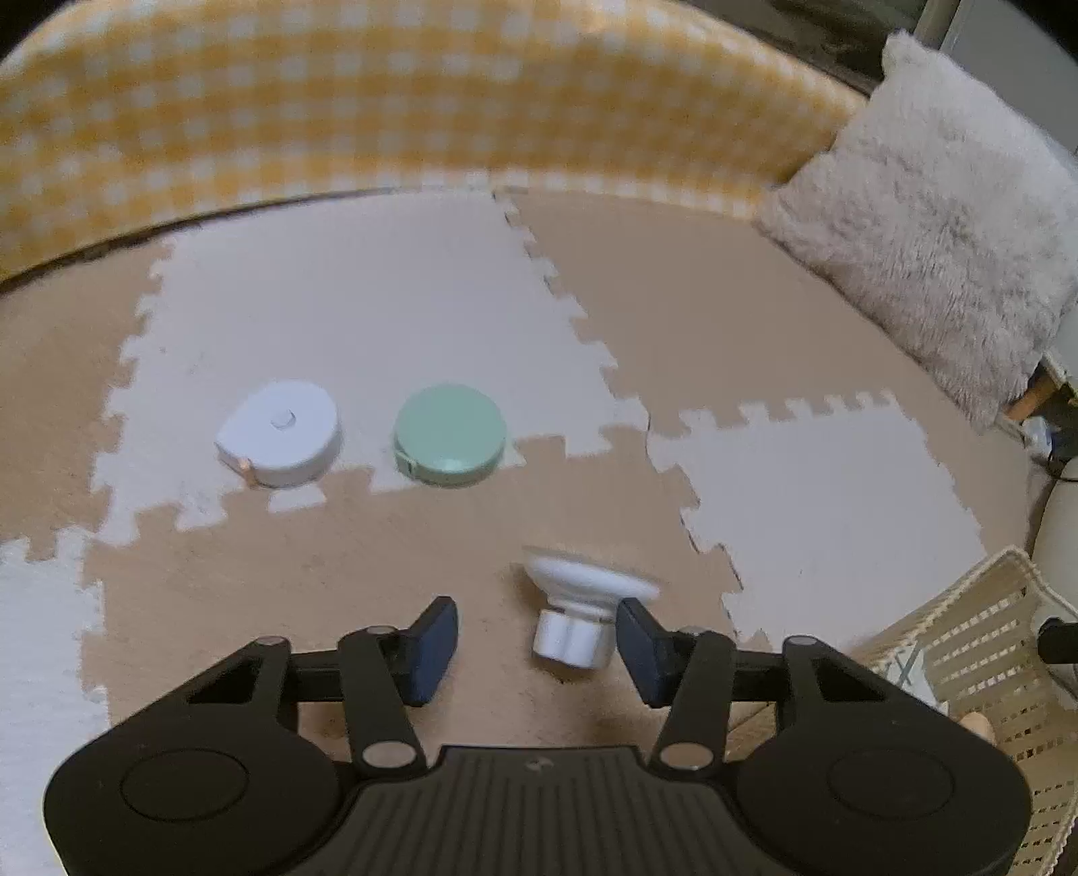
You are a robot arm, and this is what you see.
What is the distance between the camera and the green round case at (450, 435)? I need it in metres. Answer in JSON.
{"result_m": 0.22}
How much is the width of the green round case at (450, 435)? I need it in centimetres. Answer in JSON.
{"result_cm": 5}
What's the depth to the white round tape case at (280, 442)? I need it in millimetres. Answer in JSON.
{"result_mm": 198}
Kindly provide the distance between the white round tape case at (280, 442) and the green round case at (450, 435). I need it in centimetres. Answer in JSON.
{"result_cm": 8}
